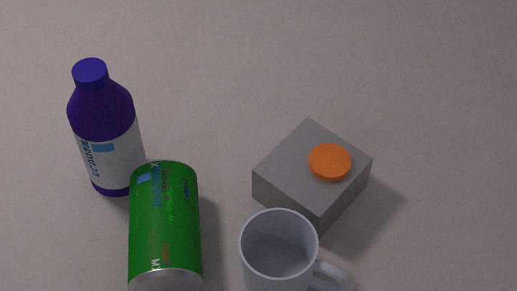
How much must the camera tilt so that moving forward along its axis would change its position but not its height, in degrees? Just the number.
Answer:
53
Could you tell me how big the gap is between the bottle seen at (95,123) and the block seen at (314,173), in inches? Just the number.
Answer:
4
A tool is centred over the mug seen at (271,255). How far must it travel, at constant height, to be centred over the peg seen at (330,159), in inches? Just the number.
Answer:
4
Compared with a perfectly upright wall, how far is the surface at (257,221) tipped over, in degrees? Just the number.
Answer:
2
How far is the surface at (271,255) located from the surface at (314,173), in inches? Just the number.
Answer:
3
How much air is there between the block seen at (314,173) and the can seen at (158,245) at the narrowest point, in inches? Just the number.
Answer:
2
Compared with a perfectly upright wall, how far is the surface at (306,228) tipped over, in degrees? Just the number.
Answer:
2
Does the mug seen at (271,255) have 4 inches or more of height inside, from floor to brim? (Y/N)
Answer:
N
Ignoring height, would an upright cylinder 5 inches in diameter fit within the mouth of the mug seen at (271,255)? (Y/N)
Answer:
N
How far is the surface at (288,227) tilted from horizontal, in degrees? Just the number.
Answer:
88
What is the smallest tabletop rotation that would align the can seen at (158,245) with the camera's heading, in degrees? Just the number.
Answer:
7
